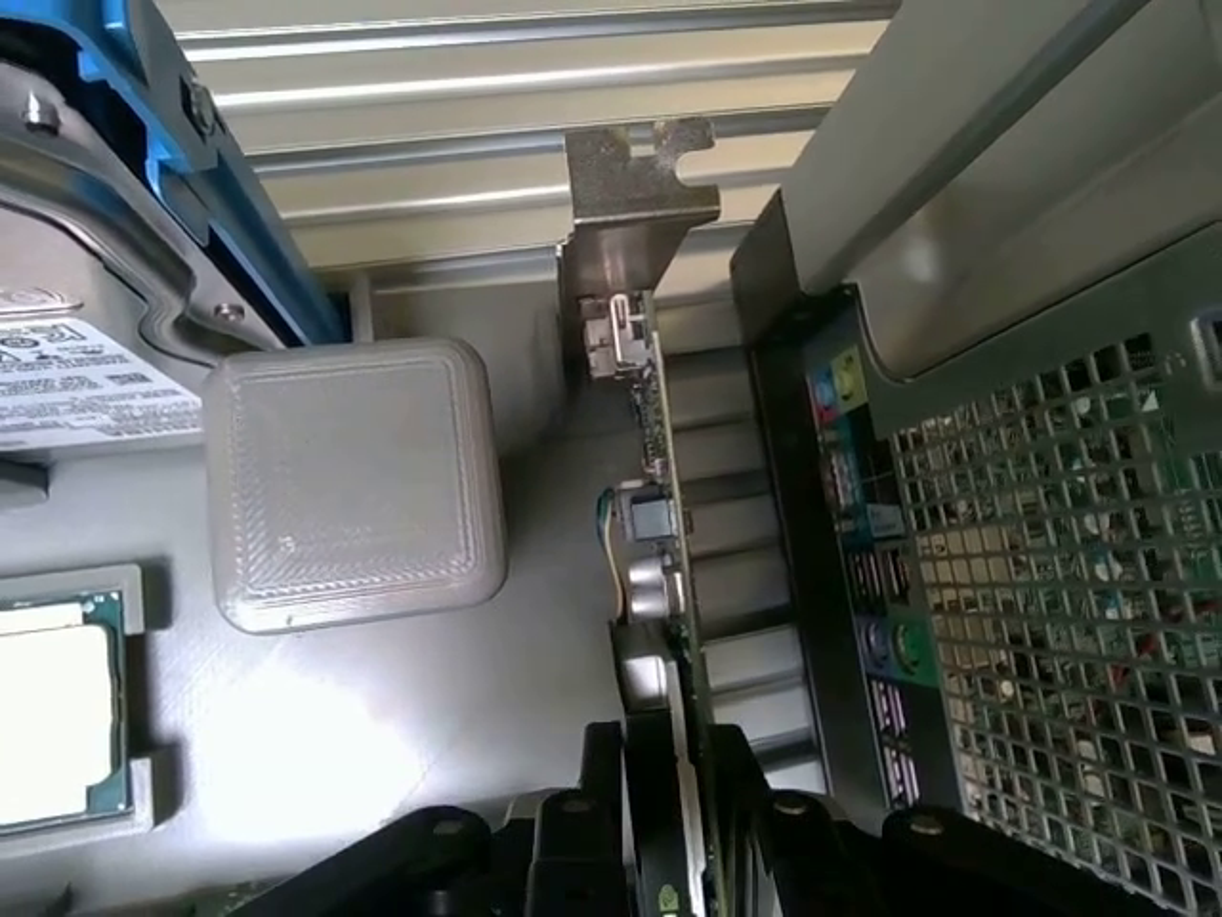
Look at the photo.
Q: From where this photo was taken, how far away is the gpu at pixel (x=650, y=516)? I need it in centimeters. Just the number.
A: 13.2
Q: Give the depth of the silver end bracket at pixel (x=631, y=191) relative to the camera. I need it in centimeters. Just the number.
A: 9.9
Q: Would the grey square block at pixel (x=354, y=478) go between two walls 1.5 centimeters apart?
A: No
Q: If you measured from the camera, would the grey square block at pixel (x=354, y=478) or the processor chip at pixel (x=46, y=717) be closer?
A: grey square block
